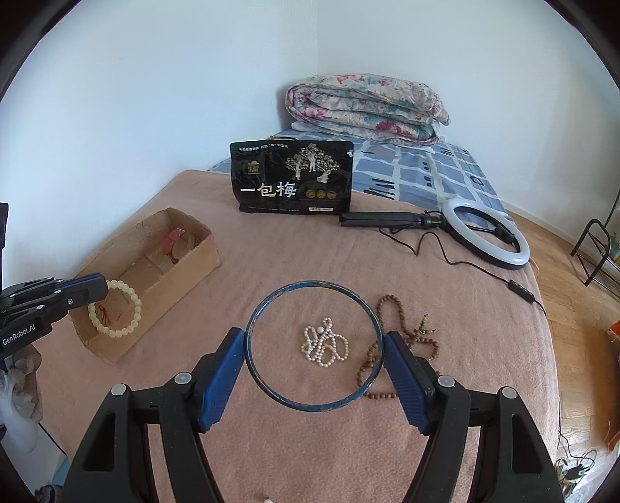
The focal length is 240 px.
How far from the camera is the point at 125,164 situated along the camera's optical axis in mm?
422

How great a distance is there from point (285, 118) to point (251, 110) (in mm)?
299

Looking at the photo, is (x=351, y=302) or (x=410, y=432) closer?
(x=410, y=432)

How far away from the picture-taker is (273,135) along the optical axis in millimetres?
1019

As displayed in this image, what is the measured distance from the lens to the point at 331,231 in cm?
43.4

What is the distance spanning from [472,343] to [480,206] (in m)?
0.450

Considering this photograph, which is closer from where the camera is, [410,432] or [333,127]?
[410,432]

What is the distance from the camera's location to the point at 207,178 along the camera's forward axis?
0.593 meters

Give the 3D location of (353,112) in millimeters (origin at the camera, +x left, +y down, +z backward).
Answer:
(-187, -712, -901)

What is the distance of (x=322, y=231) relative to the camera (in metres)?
0.436

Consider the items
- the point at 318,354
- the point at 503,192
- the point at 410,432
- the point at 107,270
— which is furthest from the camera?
the point at 503,192

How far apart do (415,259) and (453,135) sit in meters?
1.314

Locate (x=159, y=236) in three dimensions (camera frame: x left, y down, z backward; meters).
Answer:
(0.301, -0.064, -0.399)

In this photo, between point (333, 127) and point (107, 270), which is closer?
point (107, 270)

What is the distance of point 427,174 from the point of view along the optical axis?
70.9 cm

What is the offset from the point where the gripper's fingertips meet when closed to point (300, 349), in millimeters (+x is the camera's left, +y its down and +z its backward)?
(15, 60, -144)

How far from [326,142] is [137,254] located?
410 millimetres

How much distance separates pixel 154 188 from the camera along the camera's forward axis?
21.39 inches

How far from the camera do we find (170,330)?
28.2cm

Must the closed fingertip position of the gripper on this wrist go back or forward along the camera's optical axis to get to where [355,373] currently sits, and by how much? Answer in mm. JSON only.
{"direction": "forward", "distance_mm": 122}

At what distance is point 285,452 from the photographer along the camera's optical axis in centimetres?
18.8

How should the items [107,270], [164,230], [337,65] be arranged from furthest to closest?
[337,65], [164,230], [107,270]

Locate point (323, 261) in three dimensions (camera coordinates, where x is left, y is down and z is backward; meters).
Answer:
(-0.018, -0.012, -0.380)

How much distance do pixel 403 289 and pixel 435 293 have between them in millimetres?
55

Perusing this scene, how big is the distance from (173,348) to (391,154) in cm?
93.9

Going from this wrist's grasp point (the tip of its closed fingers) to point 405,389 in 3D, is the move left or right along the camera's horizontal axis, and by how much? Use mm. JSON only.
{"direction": "right", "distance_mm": 35}

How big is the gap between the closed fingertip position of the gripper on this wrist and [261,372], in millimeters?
158
